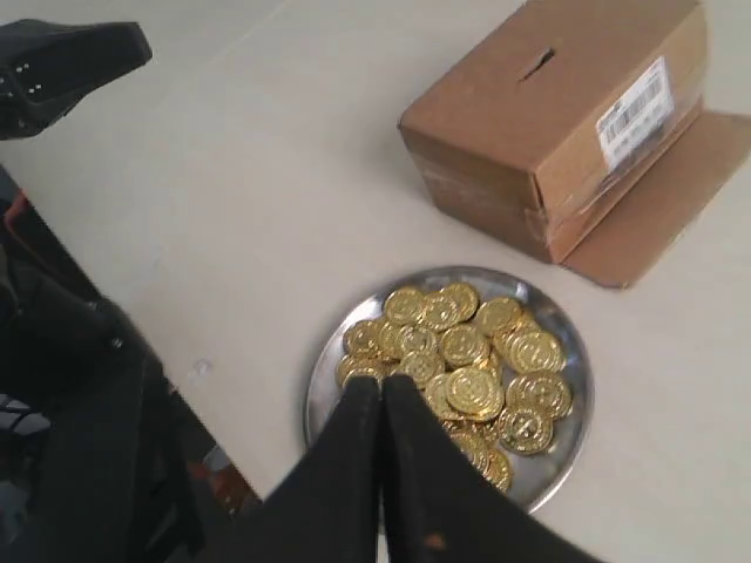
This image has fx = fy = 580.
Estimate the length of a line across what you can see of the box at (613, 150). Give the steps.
True size: about 20.8 cm
Endpoints: (494, 31), (686, 222)
Size in pixels = sqrt((686 - 494)^2 + (222 - 31)^2) = 271 px
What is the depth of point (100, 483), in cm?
44.1
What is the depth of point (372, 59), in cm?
70.7
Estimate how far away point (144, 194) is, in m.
0.71
